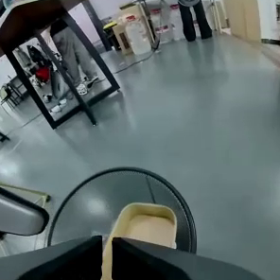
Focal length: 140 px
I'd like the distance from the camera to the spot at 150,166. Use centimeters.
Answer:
Roughly 54.3cm.
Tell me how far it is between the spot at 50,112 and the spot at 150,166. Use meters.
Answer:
Close to 0.890m.
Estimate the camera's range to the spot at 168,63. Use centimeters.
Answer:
Approximately 128.3cm.
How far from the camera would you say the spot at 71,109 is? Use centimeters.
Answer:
Estimated at 104.6cm.
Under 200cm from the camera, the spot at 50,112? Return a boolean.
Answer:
true
